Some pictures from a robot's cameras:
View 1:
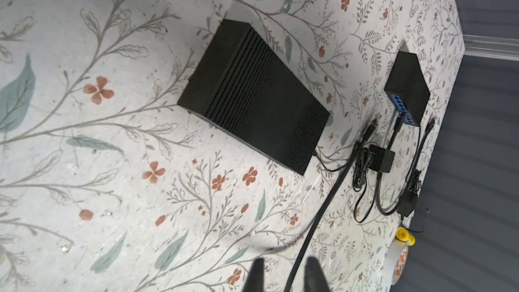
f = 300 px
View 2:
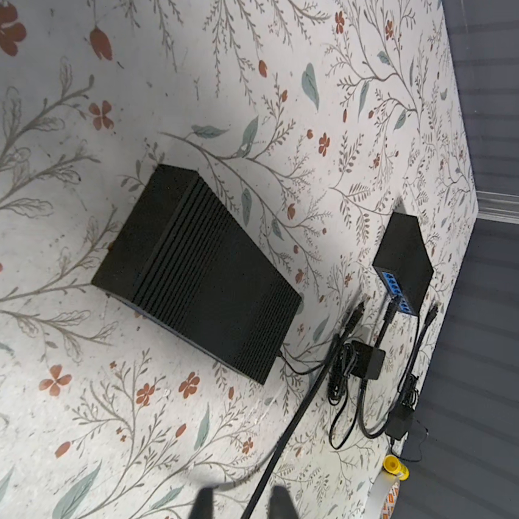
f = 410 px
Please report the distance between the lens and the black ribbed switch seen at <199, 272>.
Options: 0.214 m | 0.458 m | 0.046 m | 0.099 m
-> 0.214 m
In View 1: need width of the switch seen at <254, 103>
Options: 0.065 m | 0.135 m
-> 0.065 m
